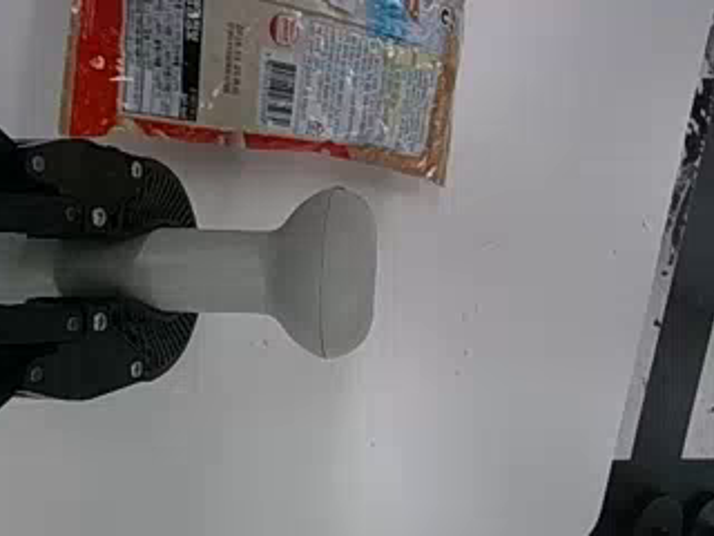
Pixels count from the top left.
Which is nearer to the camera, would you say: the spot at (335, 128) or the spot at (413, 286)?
the spot at (335, 128)
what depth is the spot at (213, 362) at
298 millimeters
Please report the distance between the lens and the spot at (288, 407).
324 millimeters
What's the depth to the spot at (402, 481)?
374 millimeters
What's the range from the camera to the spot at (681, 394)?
1883 millimeters
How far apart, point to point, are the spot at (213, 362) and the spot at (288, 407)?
62 millimeters
